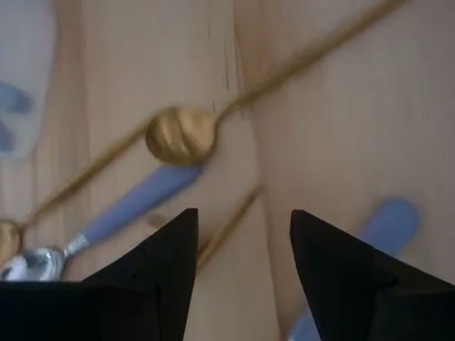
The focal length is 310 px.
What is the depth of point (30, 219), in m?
0.22
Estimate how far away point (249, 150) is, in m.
0.17
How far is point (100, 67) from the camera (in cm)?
21.2
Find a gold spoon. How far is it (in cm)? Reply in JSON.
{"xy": [183, 128], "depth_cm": 17.1}
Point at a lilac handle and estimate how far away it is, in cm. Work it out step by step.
Location: (172, 178)
Endpoints: (133, 189), (147, 210)
Size in the image = sqrt((147 - 133)^2 + (210 - 189)^2) = 25 px
Actual size ≈ 1.6 cm
Distance from the camera = focal length * actual size / size in the image = 310 * 1.6 / 25 = 19.8 cm
